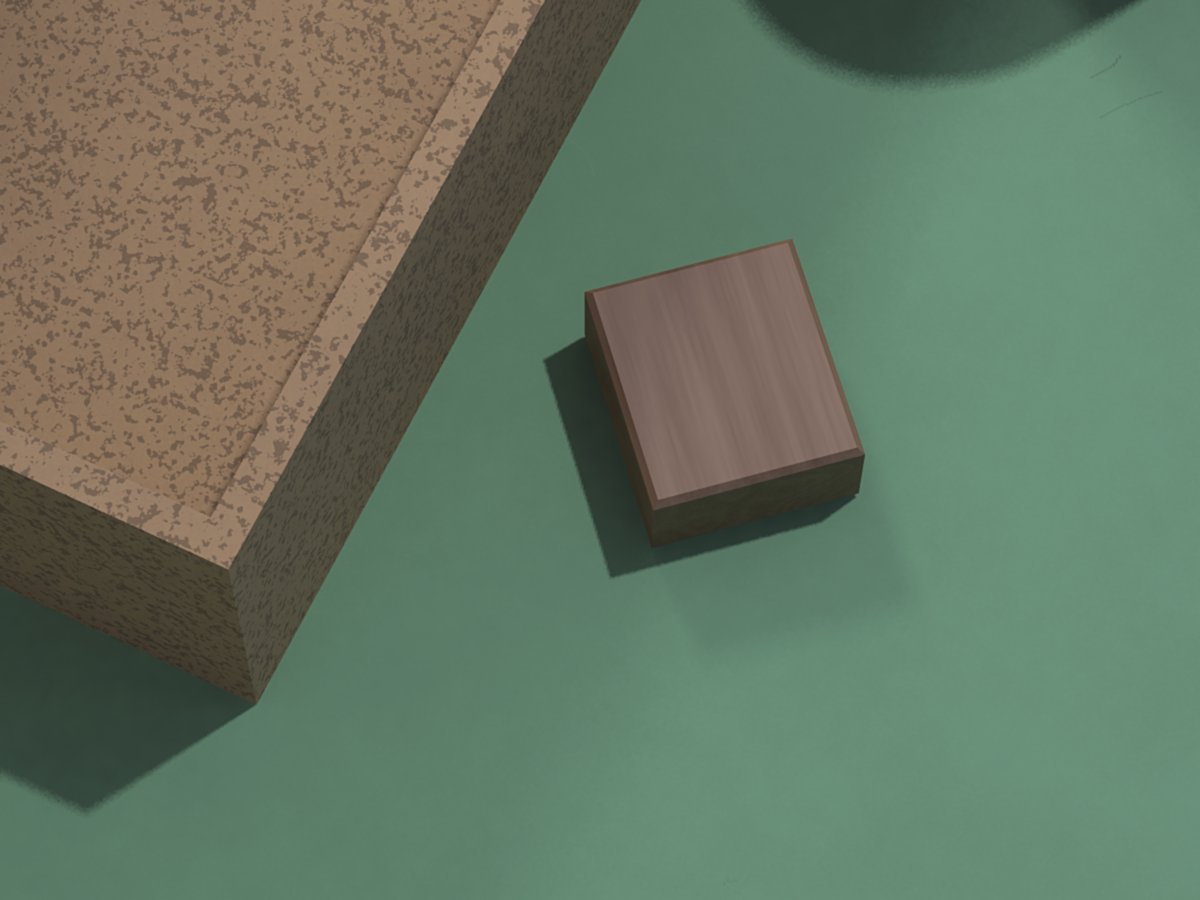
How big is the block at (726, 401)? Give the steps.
True size ≈ 5.4 cm
Opposite edges: (684, 266), (763, 518)
Apparent size = sqrt((763 - 684)^2 + (518 - 266)^2) = 264 px
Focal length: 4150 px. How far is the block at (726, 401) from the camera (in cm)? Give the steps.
Depth = focal length * true size / apparent size = 4150 * 5.4 / 264 = 84.9 cm
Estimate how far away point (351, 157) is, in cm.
88.4
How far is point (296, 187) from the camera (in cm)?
88.1
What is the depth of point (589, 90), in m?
0.892
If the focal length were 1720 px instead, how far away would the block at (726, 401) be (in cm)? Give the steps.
Depth = focal length * true size / apparent size = 1720 * 5.4 / 264 = 35.2 cm
